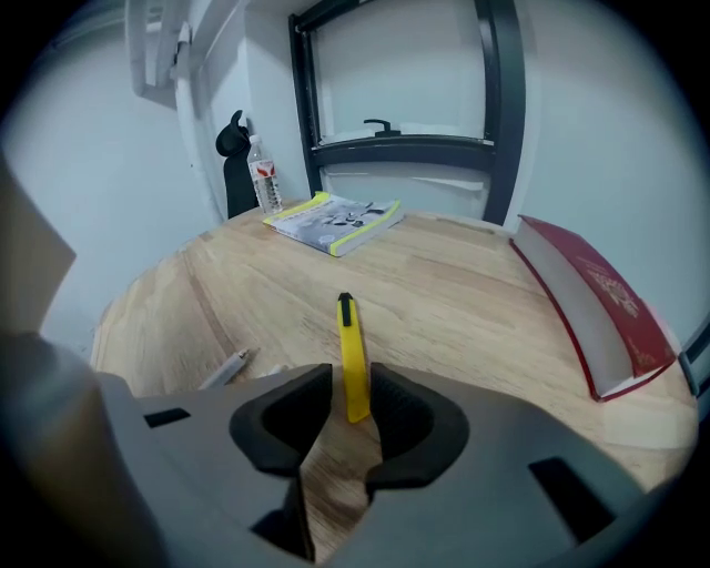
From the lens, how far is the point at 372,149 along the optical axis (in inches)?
24.33

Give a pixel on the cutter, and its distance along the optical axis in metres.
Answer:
[352, 352], 0.117 metres

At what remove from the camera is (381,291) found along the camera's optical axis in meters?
0.17

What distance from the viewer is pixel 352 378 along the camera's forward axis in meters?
0.11

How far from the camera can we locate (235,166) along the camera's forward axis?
0.67 meters

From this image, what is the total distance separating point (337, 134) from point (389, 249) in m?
0.88

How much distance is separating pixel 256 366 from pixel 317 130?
3.503 feet

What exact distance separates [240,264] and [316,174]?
87.2 cm

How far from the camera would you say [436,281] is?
17.4cm

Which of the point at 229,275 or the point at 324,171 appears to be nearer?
the point at 229,275

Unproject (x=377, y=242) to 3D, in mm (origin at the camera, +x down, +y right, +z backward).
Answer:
(-61, 39, -252)

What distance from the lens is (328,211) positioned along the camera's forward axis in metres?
0.35

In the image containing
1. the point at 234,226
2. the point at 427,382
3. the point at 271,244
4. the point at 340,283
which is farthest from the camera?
the point at 234,226

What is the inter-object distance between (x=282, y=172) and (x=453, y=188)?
824mm

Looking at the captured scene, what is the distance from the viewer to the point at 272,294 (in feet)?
0.60

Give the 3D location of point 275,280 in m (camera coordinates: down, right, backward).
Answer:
(-0.002, -0.098, -0.202)

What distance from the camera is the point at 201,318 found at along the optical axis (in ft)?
0.52

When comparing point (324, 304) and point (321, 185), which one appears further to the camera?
point (321, 185)
